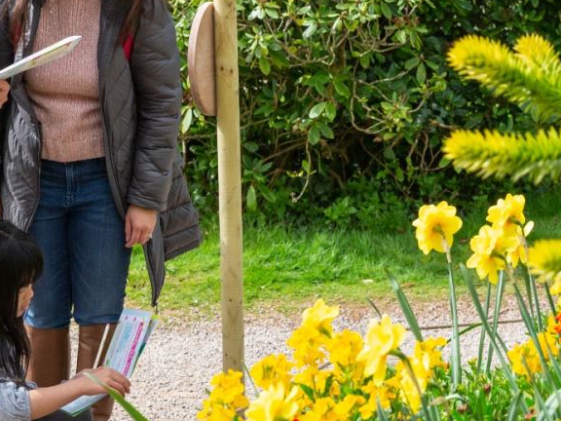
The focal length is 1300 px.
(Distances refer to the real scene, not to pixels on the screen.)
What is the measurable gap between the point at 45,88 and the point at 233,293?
83 cm

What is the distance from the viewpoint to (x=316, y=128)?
6603 mm

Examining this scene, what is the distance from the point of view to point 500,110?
279 inches

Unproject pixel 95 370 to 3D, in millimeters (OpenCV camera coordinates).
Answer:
(-467, 405, 3296)

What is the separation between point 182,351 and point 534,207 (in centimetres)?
279

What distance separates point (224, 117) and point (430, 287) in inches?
106

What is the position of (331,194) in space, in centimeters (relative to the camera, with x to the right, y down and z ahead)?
(29, -9, 741)

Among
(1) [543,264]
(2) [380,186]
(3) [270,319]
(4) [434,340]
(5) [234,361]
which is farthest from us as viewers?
(2) [380,186]

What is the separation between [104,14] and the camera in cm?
381

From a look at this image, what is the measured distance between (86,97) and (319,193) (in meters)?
3.61

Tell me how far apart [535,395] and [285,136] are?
4671 mm

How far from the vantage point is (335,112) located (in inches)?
257

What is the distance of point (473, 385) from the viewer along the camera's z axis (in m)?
2.99

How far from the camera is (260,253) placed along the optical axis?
6.75 m

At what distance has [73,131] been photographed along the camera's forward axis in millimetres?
3837

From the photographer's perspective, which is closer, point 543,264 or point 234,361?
point 543,264

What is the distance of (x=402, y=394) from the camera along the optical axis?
2699 mm

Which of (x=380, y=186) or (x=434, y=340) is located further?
(x=380, y=186)

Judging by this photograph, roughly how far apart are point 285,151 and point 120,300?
3.17 meters

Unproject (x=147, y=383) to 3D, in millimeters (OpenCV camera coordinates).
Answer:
(-531, 691, 5205)

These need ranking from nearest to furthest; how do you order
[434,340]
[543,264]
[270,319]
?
[543,264]
[434,340]
[270,319]

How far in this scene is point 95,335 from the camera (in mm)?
4013
